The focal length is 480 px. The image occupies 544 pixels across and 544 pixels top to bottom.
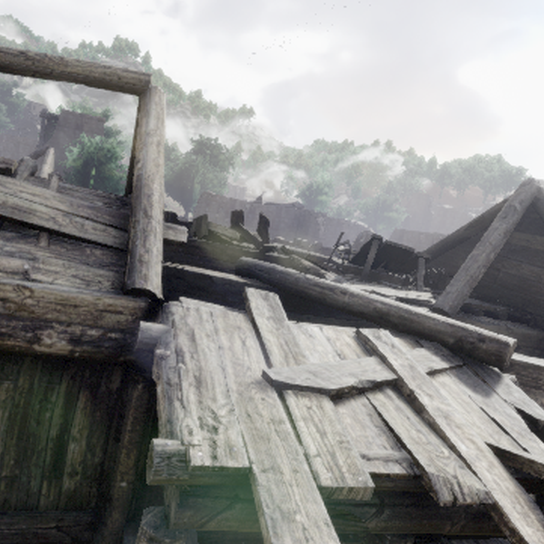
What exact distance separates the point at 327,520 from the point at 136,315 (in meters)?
3.27

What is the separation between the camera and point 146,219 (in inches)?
256

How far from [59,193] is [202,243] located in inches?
224

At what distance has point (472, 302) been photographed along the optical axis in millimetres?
11657

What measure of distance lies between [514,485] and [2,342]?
5333 mm

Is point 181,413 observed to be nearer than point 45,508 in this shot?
Yes

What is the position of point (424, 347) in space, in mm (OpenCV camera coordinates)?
(2076, 1062, 6805)

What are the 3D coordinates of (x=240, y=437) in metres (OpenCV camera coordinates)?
(-0.27, 1.38, 3.93)

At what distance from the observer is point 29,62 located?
8.48m

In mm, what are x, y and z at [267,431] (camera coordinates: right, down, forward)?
(-51, 1378, 4080)

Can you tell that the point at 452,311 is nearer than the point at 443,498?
No

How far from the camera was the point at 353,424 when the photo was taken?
4.59 m

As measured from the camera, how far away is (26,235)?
5949mm

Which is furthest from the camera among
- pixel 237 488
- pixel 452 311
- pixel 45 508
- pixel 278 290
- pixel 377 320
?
pixel 452 311

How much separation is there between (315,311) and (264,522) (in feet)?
19.6

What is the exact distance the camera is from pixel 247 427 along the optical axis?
406 cm

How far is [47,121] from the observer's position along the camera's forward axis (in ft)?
161

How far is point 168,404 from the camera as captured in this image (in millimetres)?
4155

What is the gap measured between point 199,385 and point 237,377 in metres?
0.43

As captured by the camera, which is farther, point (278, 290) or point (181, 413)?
point (278, 290)

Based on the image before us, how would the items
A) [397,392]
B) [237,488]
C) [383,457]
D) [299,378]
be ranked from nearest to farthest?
[237,488] < [383,457] < [299,378] < [397,392]

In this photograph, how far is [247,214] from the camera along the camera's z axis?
48.3 metres

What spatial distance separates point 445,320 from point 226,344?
349 centimetres
